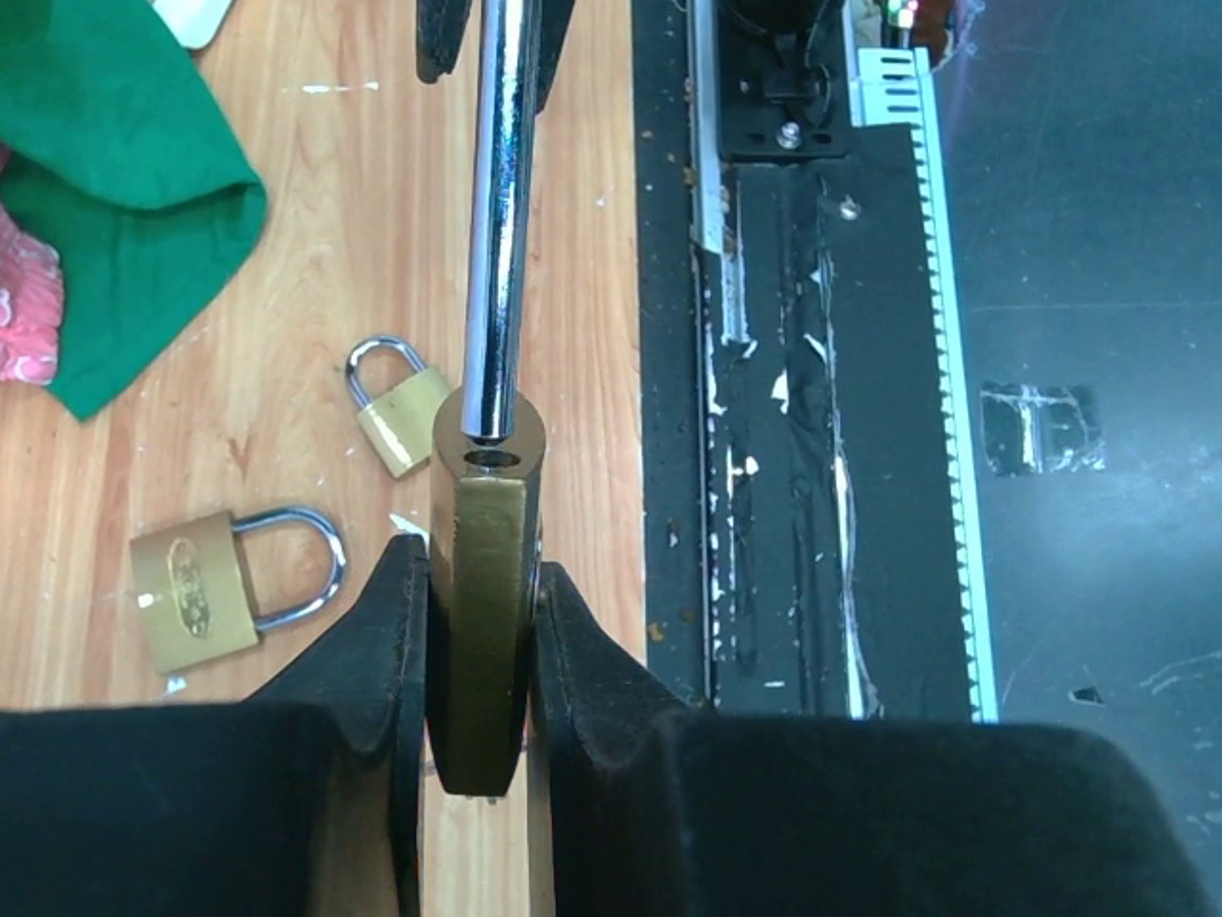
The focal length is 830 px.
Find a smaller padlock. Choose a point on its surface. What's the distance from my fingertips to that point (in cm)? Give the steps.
Where the fingertips would meet: pixel (491, 569), depth ≈ 14.9 cm
Smaller padlock: pixel (400, 415), depth ≈ 40.9 cm
Forward = object depth - fingertip depth = 40.9 - 14.9 = 26.0 cm
Right of the fingertips ≈ -4.7 cm
Down from the fingertips ≈ -4.4 cm
Straight-line distance = √(forward² + right² + down²) = √(26.0² + (-4.7)² + (-4.4)²) = 26.8 cm
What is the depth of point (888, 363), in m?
0.412
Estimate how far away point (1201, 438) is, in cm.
39.8
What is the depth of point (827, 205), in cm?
43.4
